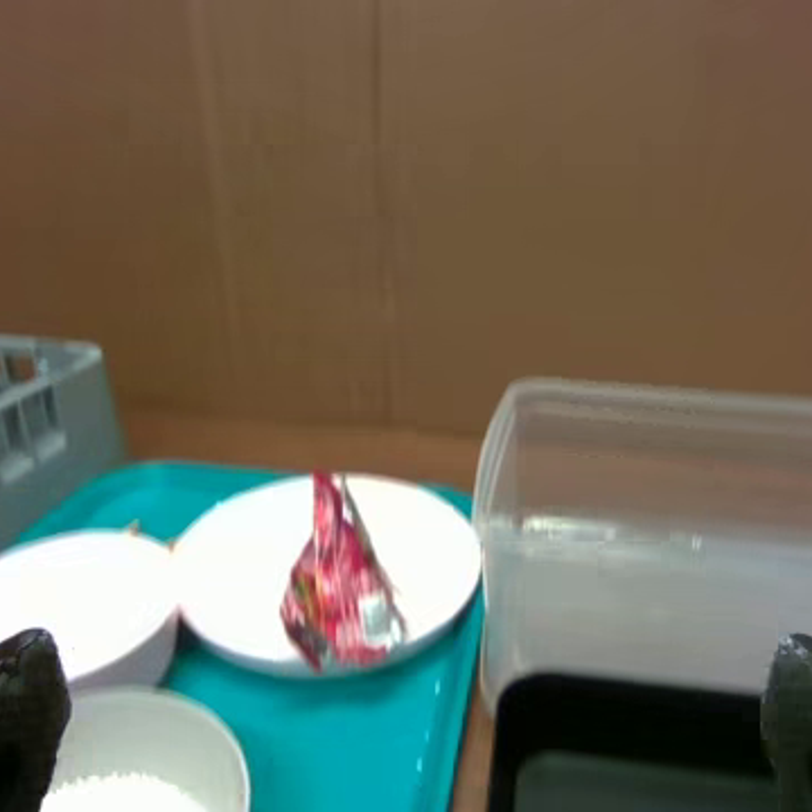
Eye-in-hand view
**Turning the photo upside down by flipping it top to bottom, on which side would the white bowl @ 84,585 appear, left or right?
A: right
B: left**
B: left

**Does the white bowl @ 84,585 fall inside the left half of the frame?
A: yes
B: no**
A: yes

